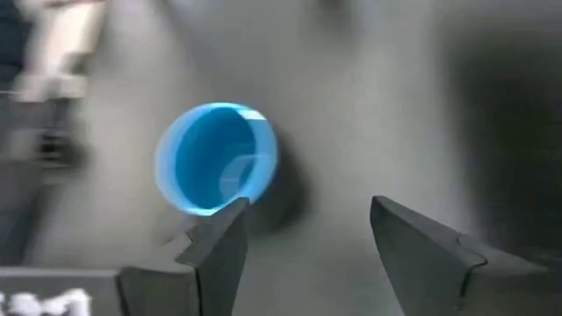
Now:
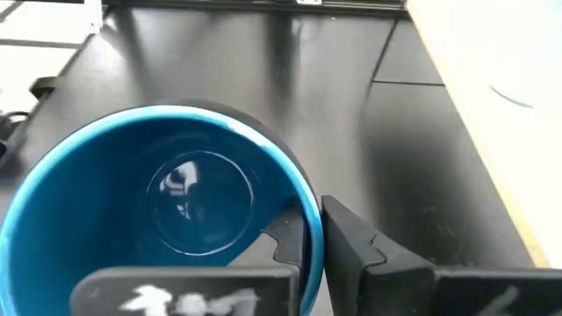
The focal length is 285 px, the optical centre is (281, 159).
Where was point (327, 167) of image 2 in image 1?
[381, 105]
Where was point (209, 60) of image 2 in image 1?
out of view
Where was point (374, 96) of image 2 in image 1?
out of view
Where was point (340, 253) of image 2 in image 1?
on the gripper
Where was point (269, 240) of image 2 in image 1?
on the gripper
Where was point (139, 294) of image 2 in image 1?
moved
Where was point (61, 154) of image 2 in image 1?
moved
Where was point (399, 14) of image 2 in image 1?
out of view
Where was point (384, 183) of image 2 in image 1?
[465, 117]
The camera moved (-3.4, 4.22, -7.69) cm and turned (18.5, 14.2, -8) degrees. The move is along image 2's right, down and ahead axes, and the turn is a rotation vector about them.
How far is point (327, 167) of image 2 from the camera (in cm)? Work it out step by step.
In image 1: (381, 105)
Lens distortion: small
With the camera's turn undone = (381, 105) rotated by (-18.5, -14.2, 8) degrees = (306, 207)
Parallax in y = 207 - 167 = 40 px
Pixels from centre = 207 - 159 = 48 px
Depth = (focal length * move down - pixels from centre * move ahead) / parallax = (285 * 4.22 - 48 * (-7.69)) / 40 = (1202.7 - (-369.12)) / 40 = 1571.82 / 40 = 39.3 cm
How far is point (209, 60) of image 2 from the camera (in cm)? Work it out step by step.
In image 1: out of view, so can't triangulate
Estimated depth ≈ 52.7 cm
